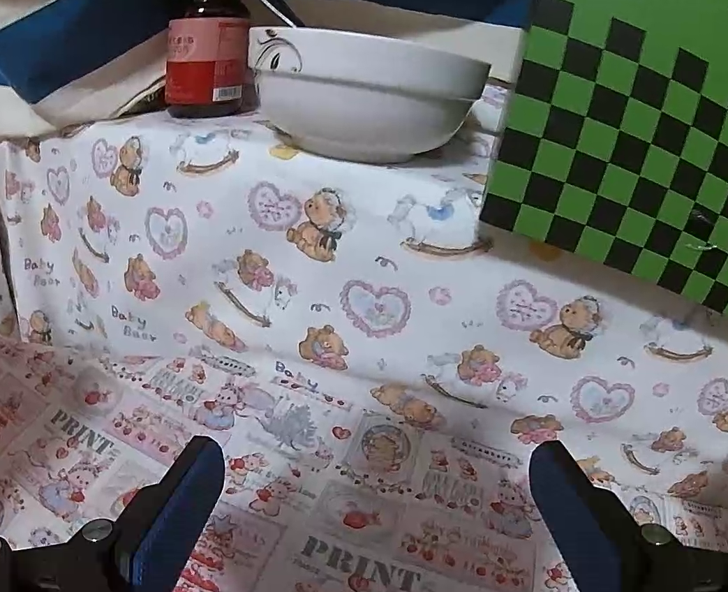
> Taking 0.1 metres as the threshold, is the surface at <243, 391> beyond it from the camera?
Yes.
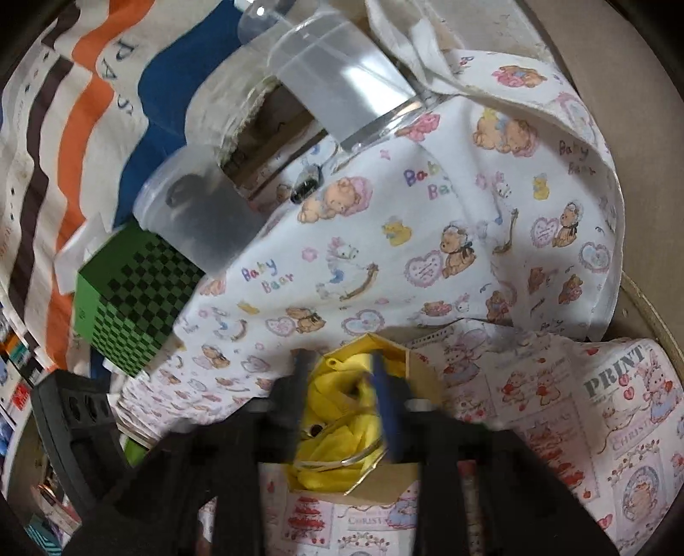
> Taking 0.08 metres as the threshold, is the surface at <186, 213> beyond it from the camera?
Yes.
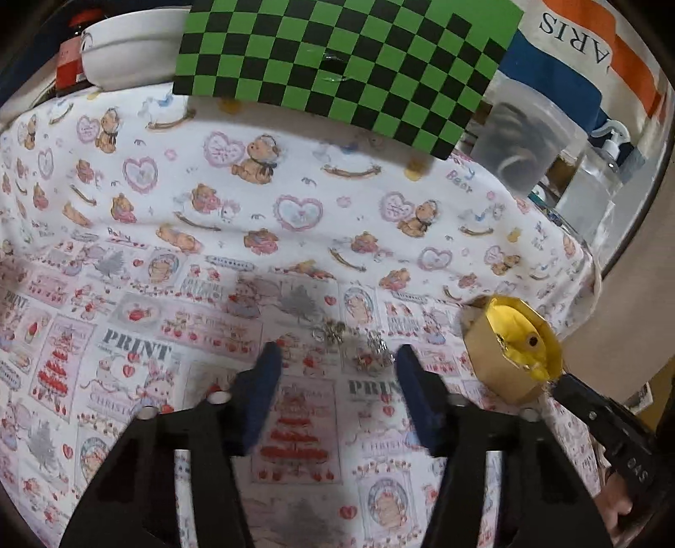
> Taking 0.096 metres as the threshold, is the surface at <413, 467> beyond it from the camera?
Yes.
